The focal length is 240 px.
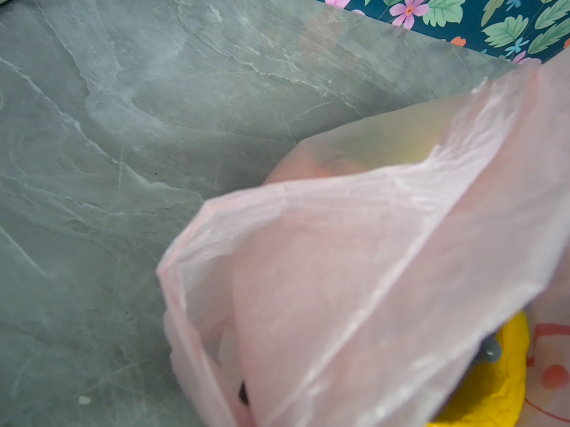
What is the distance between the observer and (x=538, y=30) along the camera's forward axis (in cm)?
45.9

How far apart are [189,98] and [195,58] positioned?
48mm

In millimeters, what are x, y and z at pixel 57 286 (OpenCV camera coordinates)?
(-133, 40, 130)

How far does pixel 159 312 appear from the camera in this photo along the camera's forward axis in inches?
5.64

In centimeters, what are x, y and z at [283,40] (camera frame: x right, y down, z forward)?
(-0.3, -18.6, 27.6)

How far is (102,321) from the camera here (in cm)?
13.2

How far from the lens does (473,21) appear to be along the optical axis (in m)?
0.43

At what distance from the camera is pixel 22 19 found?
180 millimetres

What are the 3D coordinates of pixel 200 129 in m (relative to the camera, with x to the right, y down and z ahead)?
(-0.072, -0.066, 0.199)

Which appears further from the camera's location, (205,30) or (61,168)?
(205,30)

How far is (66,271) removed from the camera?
0.13m

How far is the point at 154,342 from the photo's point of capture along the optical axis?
0.14 m

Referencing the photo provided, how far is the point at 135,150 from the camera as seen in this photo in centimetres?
17.4

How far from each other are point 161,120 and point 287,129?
4.35 inches

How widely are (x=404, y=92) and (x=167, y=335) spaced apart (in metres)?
0.36

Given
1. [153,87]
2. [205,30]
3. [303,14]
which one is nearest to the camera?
[153,87]

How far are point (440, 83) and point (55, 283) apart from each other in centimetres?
46.9

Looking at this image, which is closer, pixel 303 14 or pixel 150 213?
pixel 150 213

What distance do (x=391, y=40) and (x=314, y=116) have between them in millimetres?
214

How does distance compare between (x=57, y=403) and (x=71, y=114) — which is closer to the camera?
(x=57, y=403)

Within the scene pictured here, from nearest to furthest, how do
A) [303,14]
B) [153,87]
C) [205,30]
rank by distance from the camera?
[153,87]
[205,30]
[303,14]

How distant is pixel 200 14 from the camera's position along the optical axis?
0.812 feet
